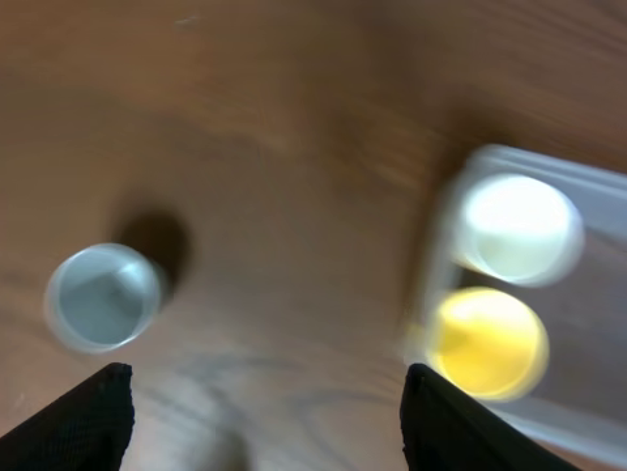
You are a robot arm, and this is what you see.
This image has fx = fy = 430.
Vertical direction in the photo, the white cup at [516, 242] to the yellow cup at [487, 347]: down.
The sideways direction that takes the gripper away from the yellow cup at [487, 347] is left.
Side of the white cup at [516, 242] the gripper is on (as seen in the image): left
